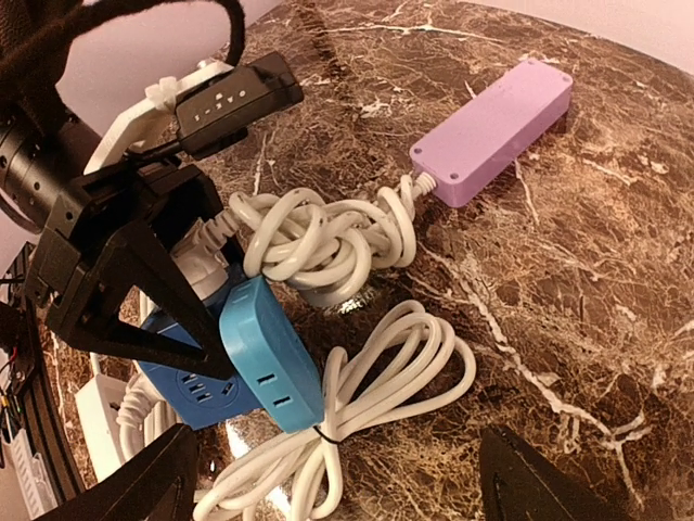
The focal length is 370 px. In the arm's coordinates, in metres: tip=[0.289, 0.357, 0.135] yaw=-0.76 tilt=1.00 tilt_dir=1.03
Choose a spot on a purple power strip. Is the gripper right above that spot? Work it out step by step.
Purple power strip: pixel (480, 140)
Spot straight below the gripper: (406, 451)
Gap right in the image ≈ 0.077 m
Gap up in the image ≈ 0.193 m
Image right, in the arm's axes = (cos(yaw), sin(yaw)) = (cos(-0.76), sin(-0.76)) = (0.725, -0.689)
Image up, in the arm's axes = (-sin(yaw), cos(yaw)) = (0.689, 0.725)
Move = gap right × image right + gap up × image up = 0.077 × (0.725, -0.689) + 0.193 × (0.689, 0.725) = (0.189, 0.087) m
New position = tip + move = (0.289, 0.357) + (0.189, 0.087) = (0.478, 0.444) m
Distance to move = √(0.189² + 0.087²) = 0.208 m
Lined up (within 0.02 m)? 0.208 ≥ 0.02, so no
